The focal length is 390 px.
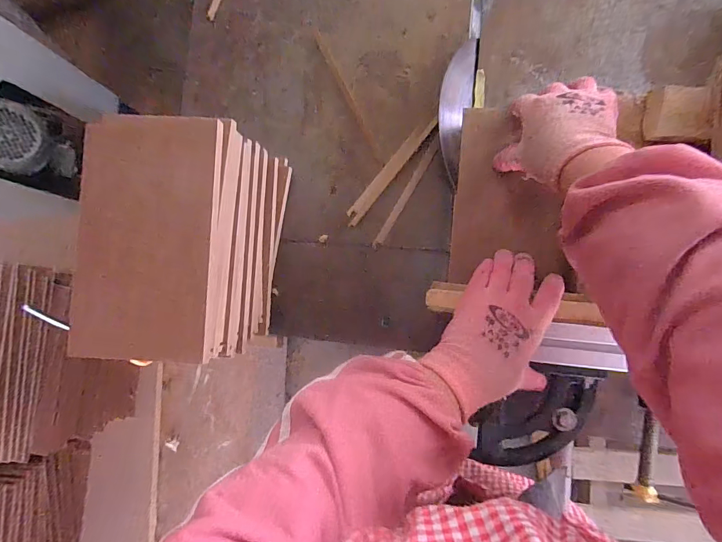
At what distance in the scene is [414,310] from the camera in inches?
17.19

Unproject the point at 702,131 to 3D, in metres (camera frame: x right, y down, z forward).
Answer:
(0.330, -0.135, 0.379)

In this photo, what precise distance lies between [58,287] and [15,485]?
257mm

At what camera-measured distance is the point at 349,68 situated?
0.476 meters

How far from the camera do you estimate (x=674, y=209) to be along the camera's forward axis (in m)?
0.231

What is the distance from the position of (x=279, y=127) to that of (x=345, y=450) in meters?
0.378

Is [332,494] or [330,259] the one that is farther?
[330,259]

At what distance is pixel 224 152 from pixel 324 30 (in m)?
0.261

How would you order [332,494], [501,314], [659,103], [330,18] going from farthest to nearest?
[330,18] > [659,103] > [501,314] > [332,494]

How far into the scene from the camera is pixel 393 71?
46.7 centimetres

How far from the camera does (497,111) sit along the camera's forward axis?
0.445 metres

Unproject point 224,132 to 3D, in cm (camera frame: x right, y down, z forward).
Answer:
(-11.4, -11.6, 32.9)

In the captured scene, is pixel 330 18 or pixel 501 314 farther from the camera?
pixel 330 18

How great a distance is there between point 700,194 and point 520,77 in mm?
280

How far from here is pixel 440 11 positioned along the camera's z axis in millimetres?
461

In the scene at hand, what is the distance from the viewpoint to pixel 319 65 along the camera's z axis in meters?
0.483

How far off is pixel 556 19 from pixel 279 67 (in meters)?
0.326

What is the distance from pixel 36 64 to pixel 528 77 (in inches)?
45.19

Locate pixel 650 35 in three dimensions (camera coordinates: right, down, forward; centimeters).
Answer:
(31.5, -25.6, 42.7)

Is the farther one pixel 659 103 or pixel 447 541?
pixel 659 103

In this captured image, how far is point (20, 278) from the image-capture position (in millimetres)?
415

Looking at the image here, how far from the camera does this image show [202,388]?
72.3 centimetres

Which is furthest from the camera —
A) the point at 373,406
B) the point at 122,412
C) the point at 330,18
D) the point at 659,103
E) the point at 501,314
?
the point at 122,412
